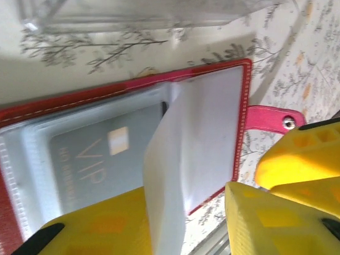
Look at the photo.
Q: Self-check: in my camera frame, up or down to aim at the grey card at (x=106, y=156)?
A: Up.
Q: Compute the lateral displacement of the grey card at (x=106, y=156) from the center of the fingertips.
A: Left 1.4 inches.
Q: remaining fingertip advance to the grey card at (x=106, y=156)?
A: About 0.3 inches.
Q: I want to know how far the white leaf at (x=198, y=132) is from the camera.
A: About 5.7 inches.
